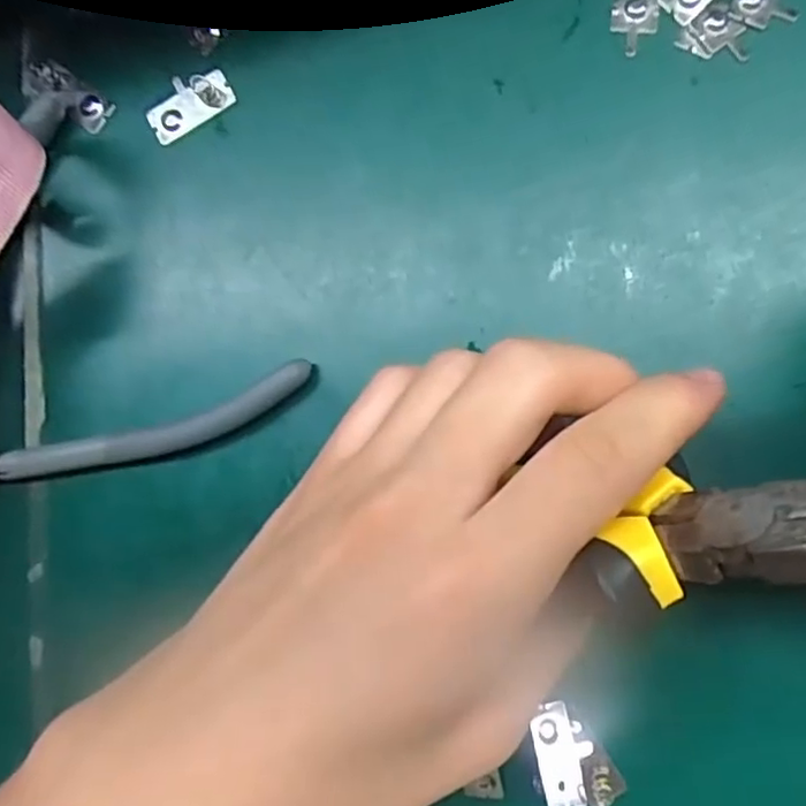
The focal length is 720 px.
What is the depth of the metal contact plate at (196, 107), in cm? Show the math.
Opposite edges: (149, 127), (227, 79)
Physical size ≈ 3.0 cm
Apparent size = √((227 - 149)² + (127 - 79)²) = 92 px
Distance from the camera = focal length × physical size / apparent size = 720 × 3.0 / 92 = 23.5 cm
